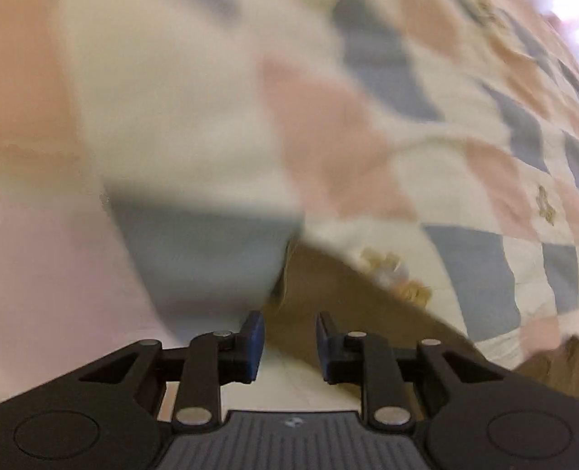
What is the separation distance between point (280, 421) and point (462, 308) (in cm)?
35.4

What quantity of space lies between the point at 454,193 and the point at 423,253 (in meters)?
0.090

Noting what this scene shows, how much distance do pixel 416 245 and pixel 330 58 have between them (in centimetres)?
19.8

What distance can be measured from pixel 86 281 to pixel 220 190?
98mm

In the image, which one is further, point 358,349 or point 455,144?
point 455,144

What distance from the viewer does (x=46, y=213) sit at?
0.515ft

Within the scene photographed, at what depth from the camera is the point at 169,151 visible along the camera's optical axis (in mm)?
188

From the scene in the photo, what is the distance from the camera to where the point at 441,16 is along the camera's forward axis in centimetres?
36.3

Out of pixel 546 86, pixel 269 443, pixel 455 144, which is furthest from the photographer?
pixel 546 86

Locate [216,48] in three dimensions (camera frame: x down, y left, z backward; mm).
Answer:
(-128, 50, -207)

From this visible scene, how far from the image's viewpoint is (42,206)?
156mm

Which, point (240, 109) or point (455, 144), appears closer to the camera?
point (240, 109)

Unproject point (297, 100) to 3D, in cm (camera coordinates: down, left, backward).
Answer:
(-10.2, -0.6, -24.7)

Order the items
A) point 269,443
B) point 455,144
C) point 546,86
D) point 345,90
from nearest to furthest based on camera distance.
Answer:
point 269,443, point 345,90, point 455,144, point 546,86

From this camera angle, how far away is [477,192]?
38.3cm

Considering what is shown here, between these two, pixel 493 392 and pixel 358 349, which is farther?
pixel 358 349

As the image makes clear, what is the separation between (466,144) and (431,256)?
0.532 ft

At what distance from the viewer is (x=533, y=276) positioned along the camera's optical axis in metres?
0.429

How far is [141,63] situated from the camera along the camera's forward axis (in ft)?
0.568

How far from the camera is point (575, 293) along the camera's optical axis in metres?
0.491

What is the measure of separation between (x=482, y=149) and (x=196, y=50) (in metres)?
0.377

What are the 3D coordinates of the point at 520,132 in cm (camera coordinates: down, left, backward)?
(-17.0, -37.1, -44.6)

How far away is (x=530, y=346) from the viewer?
1.371 ft
